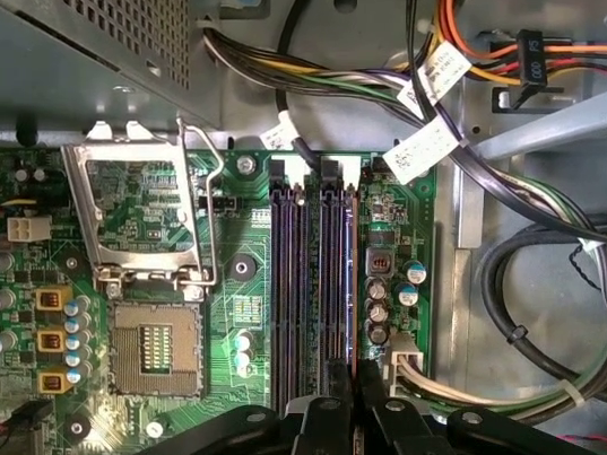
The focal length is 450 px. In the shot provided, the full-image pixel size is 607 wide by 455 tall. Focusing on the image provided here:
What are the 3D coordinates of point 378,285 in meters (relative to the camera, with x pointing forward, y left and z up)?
(0.178, -0.030, -0.023)

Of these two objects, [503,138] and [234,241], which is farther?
[234,241]

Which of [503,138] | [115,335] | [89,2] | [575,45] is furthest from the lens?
[115,335]

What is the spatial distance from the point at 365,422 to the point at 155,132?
12.2 cm

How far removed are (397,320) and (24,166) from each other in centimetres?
17.4

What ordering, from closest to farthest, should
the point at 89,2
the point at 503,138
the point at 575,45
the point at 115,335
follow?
the point at 89,2 → the point at 503,138 → the point at 575,45 → the point at 115,335

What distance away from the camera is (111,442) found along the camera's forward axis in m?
0.203

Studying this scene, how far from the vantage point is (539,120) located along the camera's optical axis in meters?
0.118

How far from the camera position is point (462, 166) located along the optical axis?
157 millimetres

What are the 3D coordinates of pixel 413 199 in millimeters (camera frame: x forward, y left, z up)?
(186, -46, 12)

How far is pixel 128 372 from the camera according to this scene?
0.649 feet

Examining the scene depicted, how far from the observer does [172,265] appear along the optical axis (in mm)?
189

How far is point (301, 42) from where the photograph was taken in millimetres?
194

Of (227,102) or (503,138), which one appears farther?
(227,102)

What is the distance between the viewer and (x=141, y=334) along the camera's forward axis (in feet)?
0.644

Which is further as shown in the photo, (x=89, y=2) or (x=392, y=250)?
(x=392, y=250)

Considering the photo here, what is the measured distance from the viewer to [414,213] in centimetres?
18.6

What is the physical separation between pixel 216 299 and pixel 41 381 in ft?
0.276

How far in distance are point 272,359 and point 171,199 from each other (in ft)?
0.265

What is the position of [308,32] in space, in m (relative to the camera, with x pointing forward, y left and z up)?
(0.194, -0.002, 0.084)

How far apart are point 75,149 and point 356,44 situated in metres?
0.122

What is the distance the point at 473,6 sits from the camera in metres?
0.151

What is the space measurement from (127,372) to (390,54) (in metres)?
0.180
